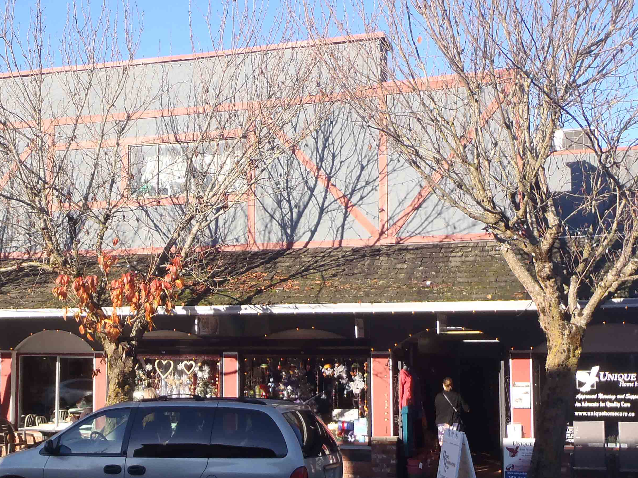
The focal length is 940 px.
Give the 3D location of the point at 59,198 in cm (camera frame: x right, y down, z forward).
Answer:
(-378, -59, 1353)

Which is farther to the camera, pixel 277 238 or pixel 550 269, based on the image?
pixel 277 238

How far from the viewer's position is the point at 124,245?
1619 centimetres

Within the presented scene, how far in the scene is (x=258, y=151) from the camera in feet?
46.5

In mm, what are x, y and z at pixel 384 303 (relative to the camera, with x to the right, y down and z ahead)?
(904, 896, 13163)

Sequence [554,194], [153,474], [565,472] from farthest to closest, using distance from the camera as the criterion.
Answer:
[565,472], [554,194], [153,474]

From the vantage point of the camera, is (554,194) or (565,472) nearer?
(554,194)

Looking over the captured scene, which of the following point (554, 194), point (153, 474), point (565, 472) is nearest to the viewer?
point (153, 474)

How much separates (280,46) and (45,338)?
6549mm

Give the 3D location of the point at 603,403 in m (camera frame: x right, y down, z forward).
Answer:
(4.27, 2.48, 14.50)

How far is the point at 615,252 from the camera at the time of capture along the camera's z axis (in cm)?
1256

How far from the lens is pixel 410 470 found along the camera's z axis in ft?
48.4

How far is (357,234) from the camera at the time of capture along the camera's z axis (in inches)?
617

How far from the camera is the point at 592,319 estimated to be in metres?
14.0

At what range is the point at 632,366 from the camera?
1437cm

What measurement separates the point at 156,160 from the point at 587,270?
7.23m

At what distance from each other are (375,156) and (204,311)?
4.04m

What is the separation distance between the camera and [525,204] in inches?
428

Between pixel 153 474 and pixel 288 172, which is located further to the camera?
pixel 288 172

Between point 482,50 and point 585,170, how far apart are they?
4481mm

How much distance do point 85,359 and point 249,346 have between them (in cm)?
322

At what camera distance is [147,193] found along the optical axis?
50.5 ft

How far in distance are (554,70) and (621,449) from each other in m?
5.86
